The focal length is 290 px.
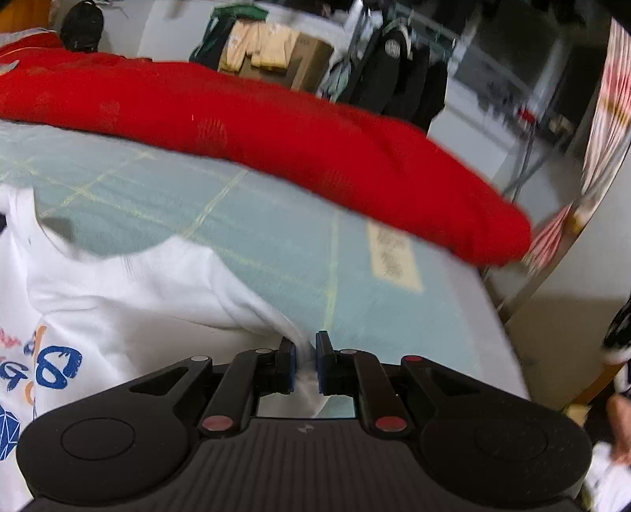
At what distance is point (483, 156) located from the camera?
185.9 cm

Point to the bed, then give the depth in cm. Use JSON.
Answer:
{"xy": [275, 244], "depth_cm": 31.2}

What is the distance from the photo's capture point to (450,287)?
39.6cm

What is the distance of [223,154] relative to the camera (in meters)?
0.40

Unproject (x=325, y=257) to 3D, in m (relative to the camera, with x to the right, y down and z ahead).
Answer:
(0.021, -0.017, 0.329)

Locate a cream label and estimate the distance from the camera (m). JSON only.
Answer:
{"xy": [394, 252], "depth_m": 0.405}

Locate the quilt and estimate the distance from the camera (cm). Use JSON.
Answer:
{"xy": [275, 130], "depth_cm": 39.1}

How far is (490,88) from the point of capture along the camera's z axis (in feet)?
4.71

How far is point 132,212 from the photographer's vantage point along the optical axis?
0.26 metres

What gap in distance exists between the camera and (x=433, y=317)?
324mm

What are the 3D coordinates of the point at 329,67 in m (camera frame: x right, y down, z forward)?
(0.135, -1.226, 1.456)

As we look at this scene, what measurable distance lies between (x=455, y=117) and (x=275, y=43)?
137.3 cm

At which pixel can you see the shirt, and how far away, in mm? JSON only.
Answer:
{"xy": [138, 295], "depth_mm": 160}

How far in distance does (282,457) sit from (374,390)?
0.03 metres

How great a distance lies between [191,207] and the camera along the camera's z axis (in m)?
0.30

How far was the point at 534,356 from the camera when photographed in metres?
1.06

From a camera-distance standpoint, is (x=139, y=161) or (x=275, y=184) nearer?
(x=139, y=161)

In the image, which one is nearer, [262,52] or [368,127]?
[368,127]

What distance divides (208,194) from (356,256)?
0.642 feet

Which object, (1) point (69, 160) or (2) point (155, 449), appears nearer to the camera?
(2) point (155, 449)

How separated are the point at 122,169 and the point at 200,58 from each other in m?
1.39
